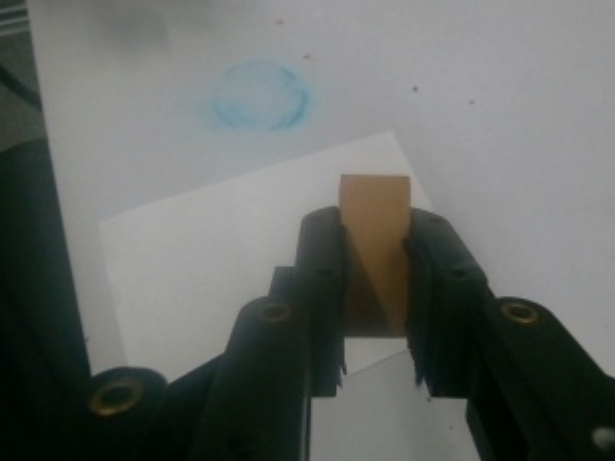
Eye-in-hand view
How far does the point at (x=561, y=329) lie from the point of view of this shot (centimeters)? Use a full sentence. The point at (x=561, y=329) sits 6.5 cm from the camera.
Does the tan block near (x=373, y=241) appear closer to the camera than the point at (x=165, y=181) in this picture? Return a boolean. True
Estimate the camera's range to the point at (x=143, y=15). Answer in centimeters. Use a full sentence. Seen from the camera, the point at (x=143, y=15) lies at a depth of 24.9 cm.
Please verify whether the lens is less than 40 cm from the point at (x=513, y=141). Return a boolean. True
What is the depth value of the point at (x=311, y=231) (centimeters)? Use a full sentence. From the viewpoint of this photo, the point at (x=311, y=231) is 9.7 cm away.
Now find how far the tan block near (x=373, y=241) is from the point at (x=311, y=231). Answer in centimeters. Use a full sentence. As the crow flies, the point at (x=311, y=231) to the tan block near (x=373, y=241) is 1.4 cm.
